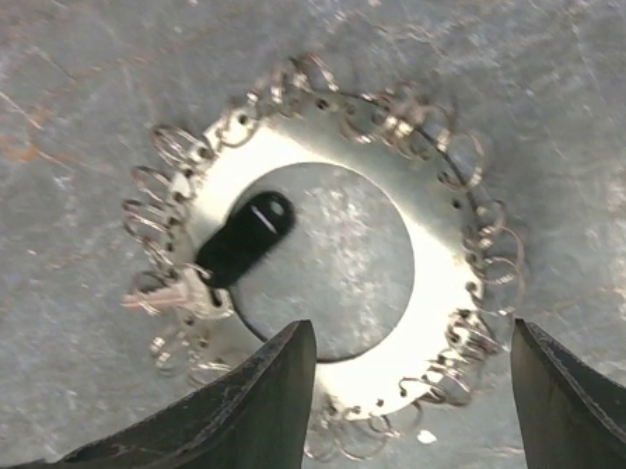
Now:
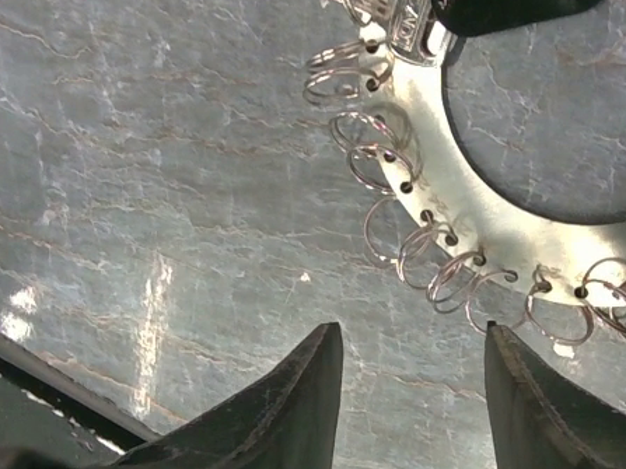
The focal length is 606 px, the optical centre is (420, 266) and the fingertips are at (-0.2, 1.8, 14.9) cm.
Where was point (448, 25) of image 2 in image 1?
[216, 285]
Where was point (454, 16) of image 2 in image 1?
[217, 278]
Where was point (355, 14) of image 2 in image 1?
[169, 309]
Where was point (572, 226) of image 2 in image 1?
[368, 354]
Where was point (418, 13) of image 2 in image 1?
[198, 287]
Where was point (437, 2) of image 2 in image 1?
[203, 277]
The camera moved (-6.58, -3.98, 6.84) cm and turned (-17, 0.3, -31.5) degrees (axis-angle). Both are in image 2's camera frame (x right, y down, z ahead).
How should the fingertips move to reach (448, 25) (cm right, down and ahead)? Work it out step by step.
Match in image 1: (216, 285)
Lens distortion: small
With the camera's turn undone = (216, 285) rotated by (17, -0.3, 31.5) degrees = (272, -10)
Shift in x = 272 − 448 = -176 px
Pixels from centre = 272 − 420 = -148 px
Depth = (focal length × move right − pixels from centre × move ahead) ÷ shift = (606 × (-6.58) − (-148) × 6.84) ÷ (-176) = (-3987.48 − (-1012.32)) ÷ (-176) = -2975.16 ÷ (-176) = 16.9 cm
Right of the camera = (x − centre x) × depth ÷ focal length = (448 − 420) × 16.9 ÷ 606 = 0.8 cm
Down from the camera = (y − centre y) × depth ÷ focal length = (25 − 266) × 16.9 ÷ 606 = -6.7 cm
Offset = (right, down, depth) − fingertips = (0.8, -6.7, 16.9) − (-0.2, 1.8, 14.9) = (1.0, -8.5, 2.0) cm
If I closed now, would that point be between the fingertips? no
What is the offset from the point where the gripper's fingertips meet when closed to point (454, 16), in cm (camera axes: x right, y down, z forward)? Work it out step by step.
Match in image 1: (217, 278)
Lens distortion: small
With the camera's turn undone = (217, 278) rotated by (17, -0.3, 31.5) degrees = (276, -16)
Shift in x = 276 − 454 = -178 px
Pixels from centre = 276 − 420 = -144 px
Depth = (focal length × move right − pixels from centre × move ahead) ÷ shift = (606 × (-6.58) − (-144) × 6.84) ÷ (-178) = (-3987.48 − (-984.96)) ÷ (-178) = -3002.52 ÷ (-178) = 16.9 cm
Right of the camera = (x − centre x) × depth ÷ focal length = (454 − 420) × 16.9 ÷ 606 = 0.9 cm
Down from the camera = (y − centre y) × depth ÷ focal length = (16 − 266) × 16.9 ÷ 606 = -7.0 cm
Offset = (right, down, depth) − fingertips = (0.9, -7.0, 16.9) − (-0.2, 1.8, 14.9) = (1.1, -8.8, 2.0) cm
If I closed now, would that point be between the fingertips? no
